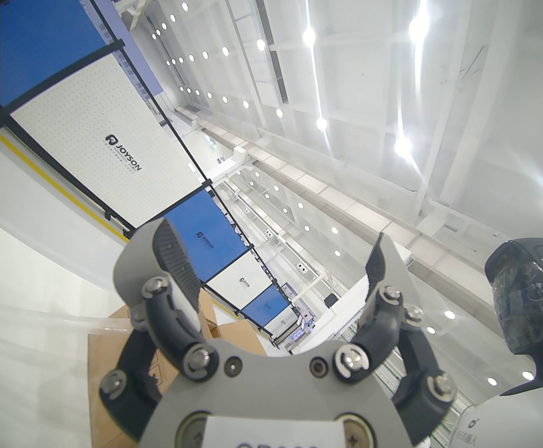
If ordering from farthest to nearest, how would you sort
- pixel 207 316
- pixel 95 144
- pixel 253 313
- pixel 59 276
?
1. pixel 253 313
2. pixel 95 144
3. pixel 207 316
4. pixel 59 276

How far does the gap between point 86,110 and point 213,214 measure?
166.2 centimetres

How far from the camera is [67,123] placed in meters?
1.621

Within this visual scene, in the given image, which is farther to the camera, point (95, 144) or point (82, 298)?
point (95, 144)

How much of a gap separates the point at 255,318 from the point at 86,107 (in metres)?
4.740

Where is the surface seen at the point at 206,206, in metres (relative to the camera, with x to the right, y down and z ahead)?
(-0.874, -0.235, 2.762)

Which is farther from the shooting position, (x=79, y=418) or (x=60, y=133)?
(x=60, y=133)

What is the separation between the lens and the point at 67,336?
37.8 cm

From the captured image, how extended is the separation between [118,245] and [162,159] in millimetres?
1008

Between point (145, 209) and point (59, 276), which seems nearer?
point (59, 276)

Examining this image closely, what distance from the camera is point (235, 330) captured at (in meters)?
0.678

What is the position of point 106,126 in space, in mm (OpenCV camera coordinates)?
(-1498, -876, 1781)

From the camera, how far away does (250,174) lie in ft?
29.928

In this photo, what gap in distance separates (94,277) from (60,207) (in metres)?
0.689

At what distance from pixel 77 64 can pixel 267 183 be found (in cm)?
749.6

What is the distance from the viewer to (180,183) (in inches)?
94.98

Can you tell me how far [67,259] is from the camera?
1.350 m

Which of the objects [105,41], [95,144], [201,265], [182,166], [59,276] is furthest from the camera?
[201,265]

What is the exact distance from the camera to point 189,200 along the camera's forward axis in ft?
8.493

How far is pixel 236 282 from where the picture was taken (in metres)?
3.926

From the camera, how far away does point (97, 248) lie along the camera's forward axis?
5.668ft

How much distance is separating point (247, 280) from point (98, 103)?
11.147 feet

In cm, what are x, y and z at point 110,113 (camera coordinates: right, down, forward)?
(-143.8, -98.0, 174.9)
